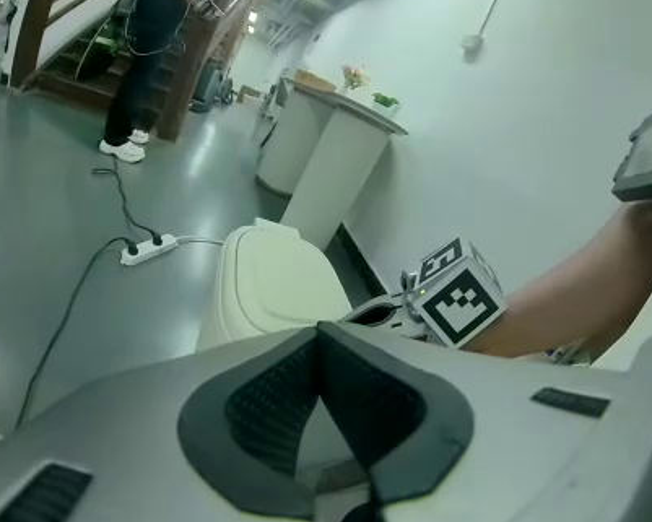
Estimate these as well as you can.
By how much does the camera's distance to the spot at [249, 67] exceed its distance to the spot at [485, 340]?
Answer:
Something like 431 cm.
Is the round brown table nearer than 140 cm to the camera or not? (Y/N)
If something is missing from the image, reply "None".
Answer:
None
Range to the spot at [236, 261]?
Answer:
Looks like 38 cm.
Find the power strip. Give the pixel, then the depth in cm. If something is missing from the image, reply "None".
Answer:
[148, 251], 78 cm
